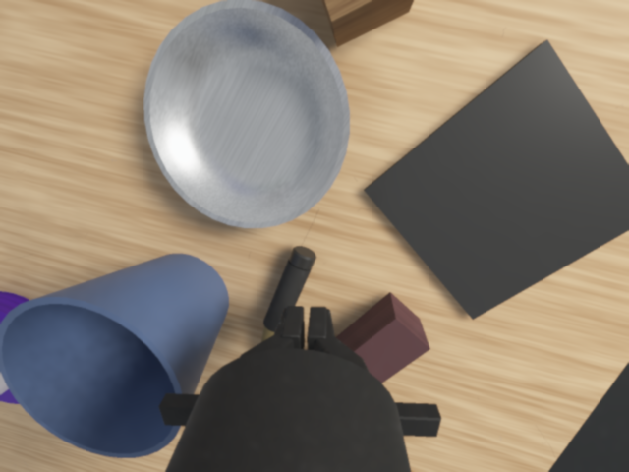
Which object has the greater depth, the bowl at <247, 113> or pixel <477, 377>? pixel <477, 377>
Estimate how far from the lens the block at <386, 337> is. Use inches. roughly 6.2 inches
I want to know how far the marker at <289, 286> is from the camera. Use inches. roughly 6.7 inches
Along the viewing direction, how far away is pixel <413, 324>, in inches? roughly 6.5 inches
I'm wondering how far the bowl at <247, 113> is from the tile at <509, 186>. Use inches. roughly 5.4 inches
